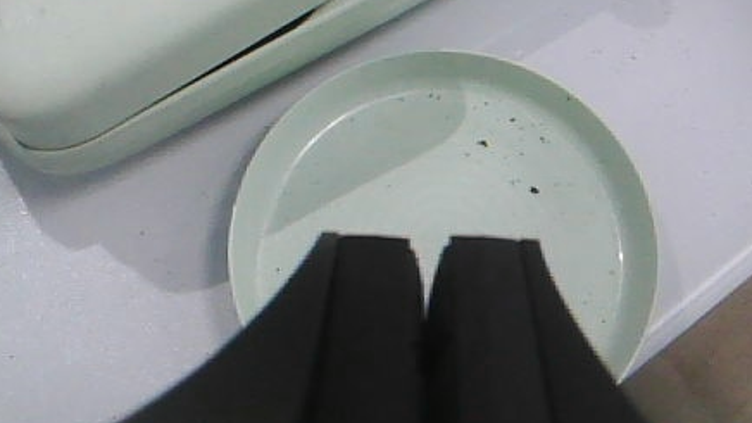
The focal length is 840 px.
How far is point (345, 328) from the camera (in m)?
0.092
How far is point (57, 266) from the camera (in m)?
0.373
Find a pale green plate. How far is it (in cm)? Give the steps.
Position in the image: (423, 147)
Endpoints: (247, 172), (652, 230)
Apparent span = √((652 − 247)² + (230 − 172)²) = 409 px
Real span ≈ 18.2 cm
Depth = focal length × real span / apparent span = 840 × 18.2 / 409 = 37.4 cm
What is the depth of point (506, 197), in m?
0.392
